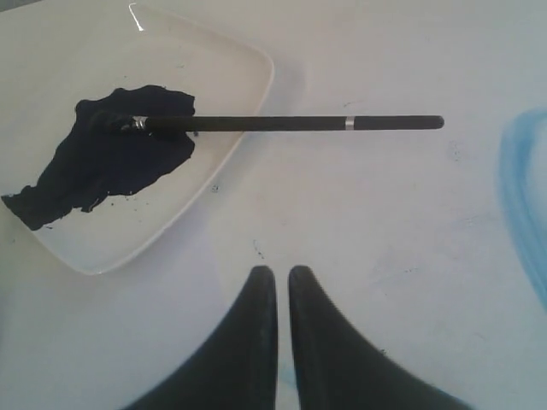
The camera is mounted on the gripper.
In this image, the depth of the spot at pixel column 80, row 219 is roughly thirty-six centimetres.
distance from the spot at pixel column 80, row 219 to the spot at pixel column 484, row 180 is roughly thirty-one centimetres
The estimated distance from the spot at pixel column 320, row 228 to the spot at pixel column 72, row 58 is thirty-five centimetres.
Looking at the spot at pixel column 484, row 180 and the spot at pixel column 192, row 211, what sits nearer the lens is the spot at pixel column 484, row 180.
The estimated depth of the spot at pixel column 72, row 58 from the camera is forty-seven centimetres.
